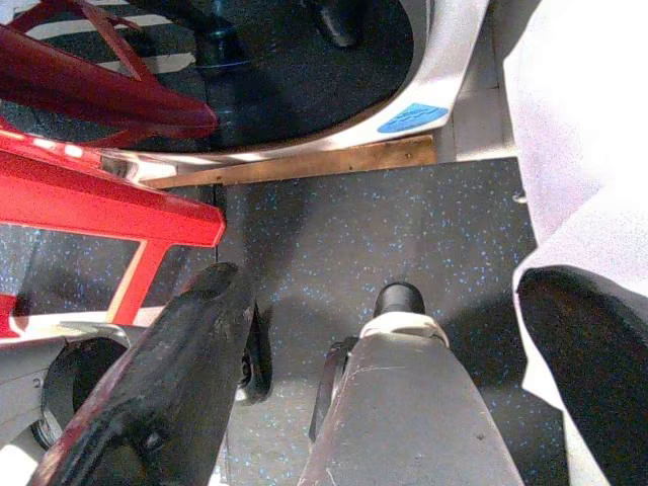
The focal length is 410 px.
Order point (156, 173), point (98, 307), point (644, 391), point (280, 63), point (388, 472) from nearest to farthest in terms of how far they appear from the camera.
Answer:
1. point (644, 391)
2. point (388, 472)
3. point (280, 63)
4. point (98, 307)
5. point (156, 173)

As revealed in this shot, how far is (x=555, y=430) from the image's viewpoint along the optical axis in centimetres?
56.4

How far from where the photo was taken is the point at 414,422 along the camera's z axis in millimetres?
131

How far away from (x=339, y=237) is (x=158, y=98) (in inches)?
12.80

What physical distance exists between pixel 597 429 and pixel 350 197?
55.9 centimetres

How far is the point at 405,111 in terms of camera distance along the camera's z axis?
0.56 metres

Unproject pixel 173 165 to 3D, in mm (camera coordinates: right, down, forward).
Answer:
(-309, -151, 833)

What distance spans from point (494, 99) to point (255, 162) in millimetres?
464

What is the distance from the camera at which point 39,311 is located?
0.76 m

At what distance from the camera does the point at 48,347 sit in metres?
0.31

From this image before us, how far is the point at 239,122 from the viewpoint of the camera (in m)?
0.62

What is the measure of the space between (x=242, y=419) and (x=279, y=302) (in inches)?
7.91

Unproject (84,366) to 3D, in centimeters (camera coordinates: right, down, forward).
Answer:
(-18.7, 9.9, 31.6)

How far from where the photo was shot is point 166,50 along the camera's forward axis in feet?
2.02

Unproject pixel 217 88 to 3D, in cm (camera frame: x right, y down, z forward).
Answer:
(-16.4, -22.9, 62.0)

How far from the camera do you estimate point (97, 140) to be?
593mm

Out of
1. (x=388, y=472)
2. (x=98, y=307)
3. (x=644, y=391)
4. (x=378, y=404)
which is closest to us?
(x=644, y=391)

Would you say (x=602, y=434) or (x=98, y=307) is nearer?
(x=602, y=434)

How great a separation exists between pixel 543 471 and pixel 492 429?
1.841 ft

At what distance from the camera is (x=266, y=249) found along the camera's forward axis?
2.144 feet

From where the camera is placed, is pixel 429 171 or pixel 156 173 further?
pixel 156 173

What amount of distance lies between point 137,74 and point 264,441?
1.897 feet

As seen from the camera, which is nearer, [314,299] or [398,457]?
[398,457]
